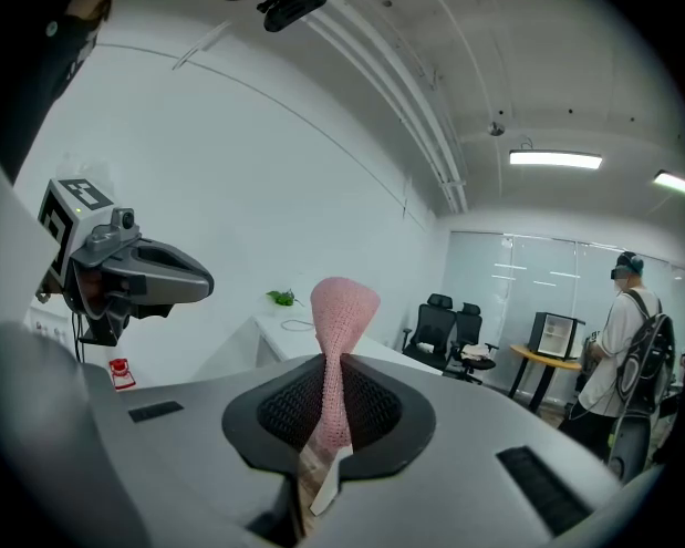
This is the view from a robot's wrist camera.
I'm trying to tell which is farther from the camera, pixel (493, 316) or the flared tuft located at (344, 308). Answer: pixel (493, 316)
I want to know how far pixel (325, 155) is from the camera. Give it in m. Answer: 1.120 m
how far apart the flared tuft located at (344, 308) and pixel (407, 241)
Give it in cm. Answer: 224.8 cm
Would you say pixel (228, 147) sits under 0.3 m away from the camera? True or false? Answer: false
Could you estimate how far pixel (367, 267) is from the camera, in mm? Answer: 1634 mm
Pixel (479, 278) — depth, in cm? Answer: 229.4 cm
